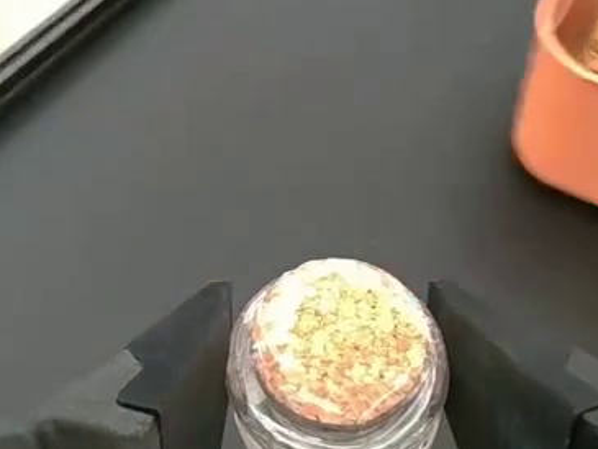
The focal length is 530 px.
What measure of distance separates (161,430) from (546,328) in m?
0.213

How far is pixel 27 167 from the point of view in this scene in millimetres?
283

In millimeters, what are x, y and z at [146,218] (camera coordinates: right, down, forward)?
(-77, -3, 265)

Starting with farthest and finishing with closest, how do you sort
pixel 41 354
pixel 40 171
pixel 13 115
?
pixel 13 115 → pixel 40 171 → pixel 41 354

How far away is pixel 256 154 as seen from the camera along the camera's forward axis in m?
0.288

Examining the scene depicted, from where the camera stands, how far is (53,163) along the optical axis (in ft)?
0.937

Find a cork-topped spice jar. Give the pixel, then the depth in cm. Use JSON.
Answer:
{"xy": [336, 364], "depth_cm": 8.4}

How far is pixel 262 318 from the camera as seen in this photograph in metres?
0.090

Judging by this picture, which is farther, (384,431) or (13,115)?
(13,115)

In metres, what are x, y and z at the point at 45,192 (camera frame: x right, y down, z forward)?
(-0.134, -0.017, 0.274)

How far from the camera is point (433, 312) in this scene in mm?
101

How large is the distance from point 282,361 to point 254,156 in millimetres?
211

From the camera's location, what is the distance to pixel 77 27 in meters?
0.332

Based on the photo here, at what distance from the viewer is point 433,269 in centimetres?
25.0

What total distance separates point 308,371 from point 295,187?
0.642 ft

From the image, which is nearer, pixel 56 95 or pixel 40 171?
pixel 40 171

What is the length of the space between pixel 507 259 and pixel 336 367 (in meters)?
0.191

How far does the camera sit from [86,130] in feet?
0.979
